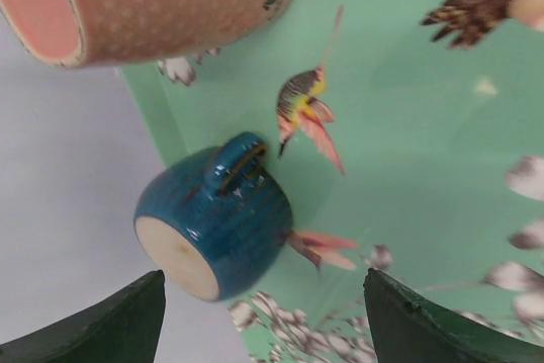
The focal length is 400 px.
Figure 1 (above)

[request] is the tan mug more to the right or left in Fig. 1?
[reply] Left.
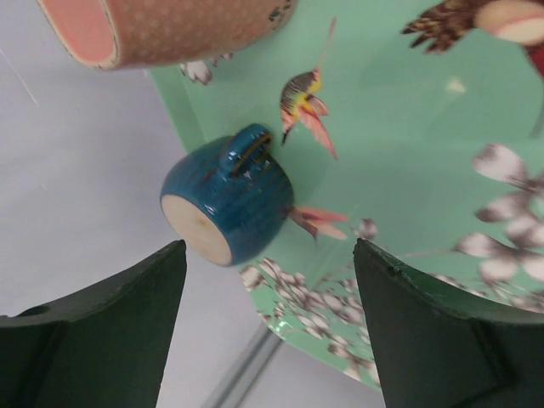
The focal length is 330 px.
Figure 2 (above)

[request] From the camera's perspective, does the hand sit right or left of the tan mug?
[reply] Right.
